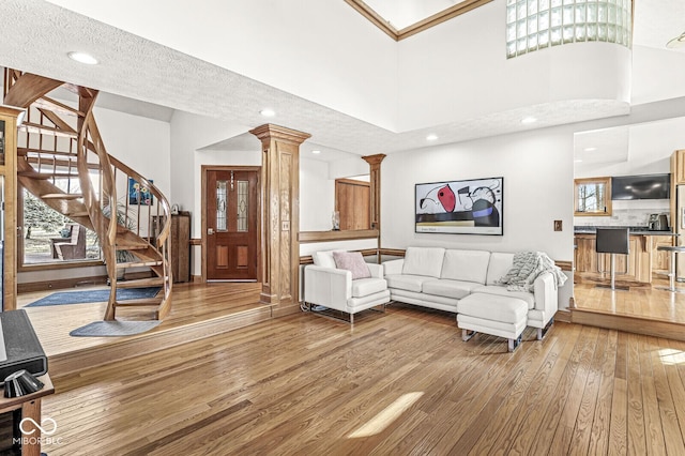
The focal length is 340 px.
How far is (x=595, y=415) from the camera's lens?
86.7 inches

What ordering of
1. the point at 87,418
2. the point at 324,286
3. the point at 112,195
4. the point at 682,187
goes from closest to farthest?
the point at 87,418 → the point at 112,195 → the point at 324,286 → the point at 682,187

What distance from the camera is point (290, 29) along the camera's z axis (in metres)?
3.17

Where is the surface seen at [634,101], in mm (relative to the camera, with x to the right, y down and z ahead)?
(3226, -1403, 3738)

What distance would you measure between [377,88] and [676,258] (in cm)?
594

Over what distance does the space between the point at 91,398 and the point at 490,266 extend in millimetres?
4393

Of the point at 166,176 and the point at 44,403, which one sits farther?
the point at 166,176

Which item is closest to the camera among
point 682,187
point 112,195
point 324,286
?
point 112,195

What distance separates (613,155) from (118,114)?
9.27 m

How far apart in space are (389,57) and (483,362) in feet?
12.2

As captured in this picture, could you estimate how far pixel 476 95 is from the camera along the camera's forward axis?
3846mm

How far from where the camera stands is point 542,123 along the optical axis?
4.17 m

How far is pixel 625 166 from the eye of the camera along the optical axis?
22.2ft

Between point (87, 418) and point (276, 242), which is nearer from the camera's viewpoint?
point (87, 418)

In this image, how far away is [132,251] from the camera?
13.8 feet

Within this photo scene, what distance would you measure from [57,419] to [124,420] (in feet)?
1.42

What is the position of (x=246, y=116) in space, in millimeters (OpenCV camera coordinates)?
(-1108, -1293, 3908)

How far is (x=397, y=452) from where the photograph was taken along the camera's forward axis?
1.88m

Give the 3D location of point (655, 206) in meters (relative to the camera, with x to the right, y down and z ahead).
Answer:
(5.98, -0.42, 6.46)

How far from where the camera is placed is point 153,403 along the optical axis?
2.36 m

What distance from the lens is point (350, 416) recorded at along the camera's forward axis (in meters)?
2.20

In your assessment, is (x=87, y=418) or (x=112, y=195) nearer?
(x=87, y=418)

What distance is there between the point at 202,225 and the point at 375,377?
14.6 feet
